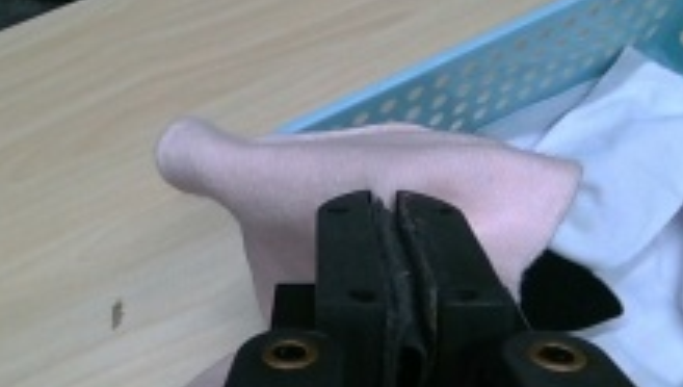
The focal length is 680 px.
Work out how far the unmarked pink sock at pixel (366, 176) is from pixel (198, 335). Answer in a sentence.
Taking depth into account, the unmarked pink sock at pixel (366, 176) and pixel (198, 335) are 233 millimeters apart.
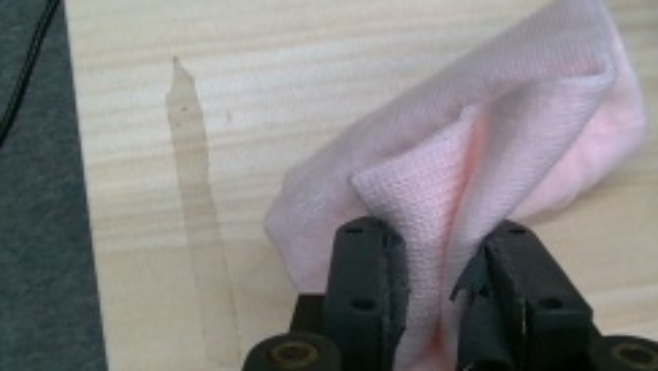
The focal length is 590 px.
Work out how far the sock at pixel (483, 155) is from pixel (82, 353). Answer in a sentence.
Taking depth into account, the sock at pixel (483, 155) and pixel (82, 353) are 810 millimeters apart.
